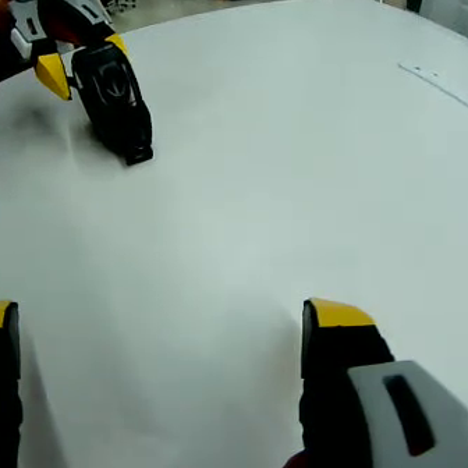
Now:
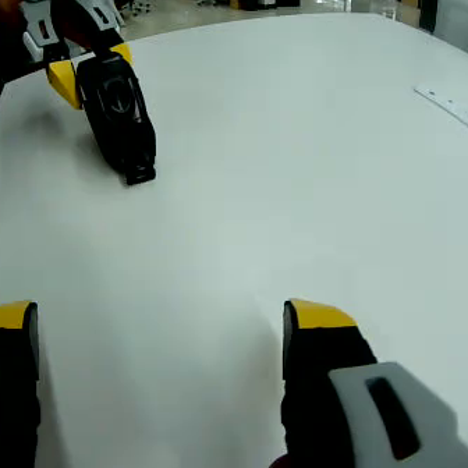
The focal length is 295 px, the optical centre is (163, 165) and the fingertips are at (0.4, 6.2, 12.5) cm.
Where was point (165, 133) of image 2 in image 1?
[160, 117]
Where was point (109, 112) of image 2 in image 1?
[105, 96]
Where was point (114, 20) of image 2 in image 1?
[103, 15]
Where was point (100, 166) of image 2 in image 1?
[98, 150]
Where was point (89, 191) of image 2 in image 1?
[88, 175]
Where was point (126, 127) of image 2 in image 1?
[122, 110]
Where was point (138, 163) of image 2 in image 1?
[136, 143]
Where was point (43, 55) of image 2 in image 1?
[32, 51]
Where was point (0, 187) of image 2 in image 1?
[1, 180]
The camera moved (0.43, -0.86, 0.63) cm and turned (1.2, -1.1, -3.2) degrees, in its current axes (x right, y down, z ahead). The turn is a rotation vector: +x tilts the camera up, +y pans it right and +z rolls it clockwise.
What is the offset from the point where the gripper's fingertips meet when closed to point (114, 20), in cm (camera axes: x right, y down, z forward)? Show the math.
Match in image 1: (103, 15)
Lens distortion: too large to triangulate
Depth ~ 27.8 cm
Right of the camera ~ -5.1 cm
Down from the camera ~ -15.2 cm
Offset = (right, down, depth) - fingertips = (-5.1, -15.2, 27.8) - (0.4, 6.2, 12.5) = (-5.5, -21.4, 15.3) cm
Is that point where the fingertips would close? no
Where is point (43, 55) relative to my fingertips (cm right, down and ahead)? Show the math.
Match in image 1: (32, 51)
Lens distortion: too large to triangulate
Depth ~ 25.0 cm
Right of the camera ~ -11.4 cm
Down from the camera ~ -10.5 cm
Offset = (right, down, depth) - fingertips = (-11.4, -10.5, 25.0) - (0.4, 6.2, 12.5) = (-11.8, -16.7, 12.5) cm
Is that point where the fingertips would close? no
